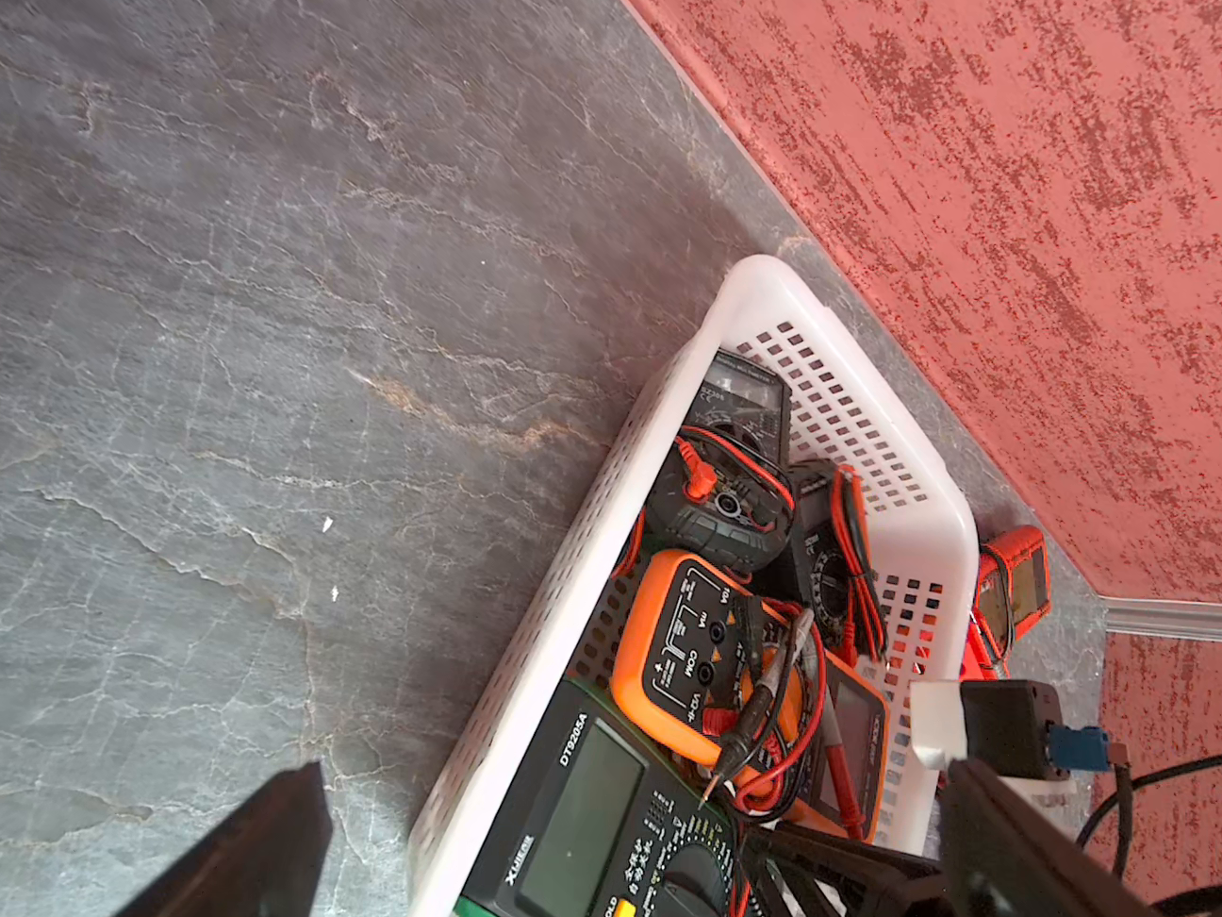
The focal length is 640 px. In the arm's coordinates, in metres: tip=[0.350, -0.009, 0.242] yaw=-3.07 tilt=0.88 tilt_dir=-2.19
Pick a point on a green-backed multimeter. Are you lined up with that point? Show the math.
Green-backed multimeter: at (600, 882)
Spot straight below the gripper: (306, 636)
Error right in the picture ≈ 0.097 m
Error up in the picture ≈ -0.089 m
Picture right, in the arm's axes = (cos(yaw), sin(yaw)) = (cos(-3.07), sin(-3.07)) = (-0.997, -0.072)
Picture up, in the arm's axes = (-sin(yaw), cos(yaw)) = (0.072, -0.997)
Move = error right × picture right + error up × picture up = 0.097 × (-0.997, -0.072) + (-0.089) × (0.072, -0.997) = (-0.103, 0.082) m
New position = tip + move = (0.350, -0.009) + (-0.103, 0.082) = (0.247, 0.073) m
Distance to move = √((-0.103)² + 0.082²) = 0.132 m
Lined up (within 0.02 m)? 0.132 ≥ 0.02, so no
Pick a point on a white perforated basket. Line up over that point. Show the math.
White perforated basket: at (769, 320)
Spot straight below the gripper: (306, 636)
Error right in the picture ≈ 0.204 m
Error up in the picture ≈ 0.150 m
Picture right, in the arm's axes = (cos(yaw), sin(yaw)) = (cos(-3.07), sin(-3.07)) = (-0.997, -0.072)
Picture up, in the arm's axes = (-sin(yaw), cos(yaw)) = (0.072, -0.997)
Move = error right × picture right + error up × picture up = 0.204 × (-0.997, -0.072) + 0.150 × (0.072, -0.997) = (-0.193, -0.164) m
New position = tip + move = (0.350, -0.009) + (-0.193, -0.164) = (0.157, -0.173) m
Distance to move = √((-0.193)² + (-0.164)²) = 0.253 m
Lined up before the move (within 0.02 m)? 0.253 ≥ 0.02, so no
